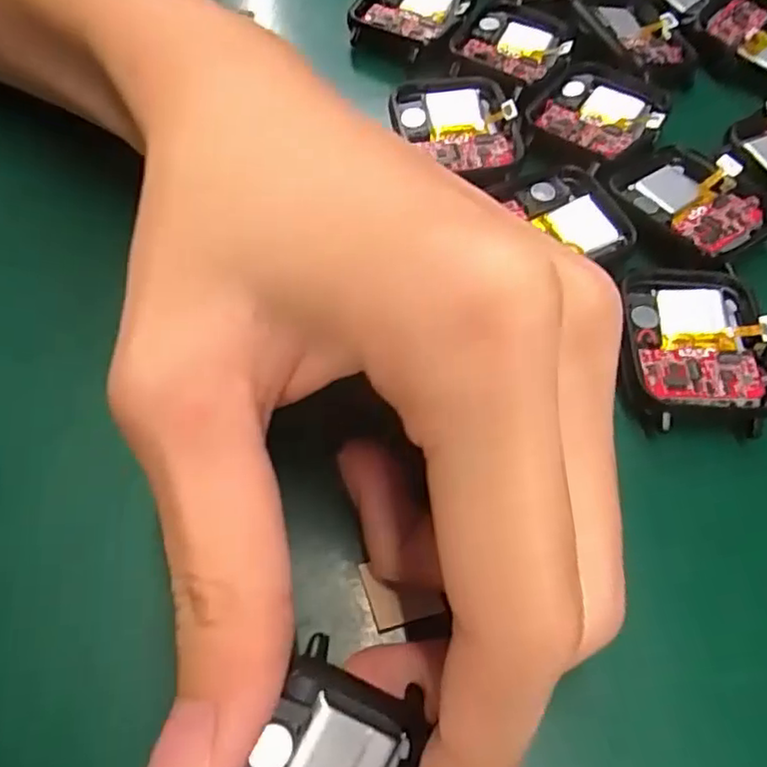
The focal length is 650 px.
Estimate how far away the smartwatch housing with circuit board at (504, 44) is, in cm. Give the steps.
Opposite edges: (461, 25), (564, 64)
Real span ≈ 3.8 cm
Span in the image = √((564 − 461)² + (64 − 25)²) = 110 px
Distance = focal length × real span / span in the image = 650 × 3.8 / 110 = 22.5 cm
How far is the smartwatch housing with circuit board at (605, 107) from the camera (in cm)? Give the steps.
Opposite edges: (524, 113), (667, 113)
Real span ≈ 4.6 cm
Span in the image = 667 − 524 = 143 px
Distance = focal length × real span / span in the image = 650 × 4.6 / 143 = 20.9 cm
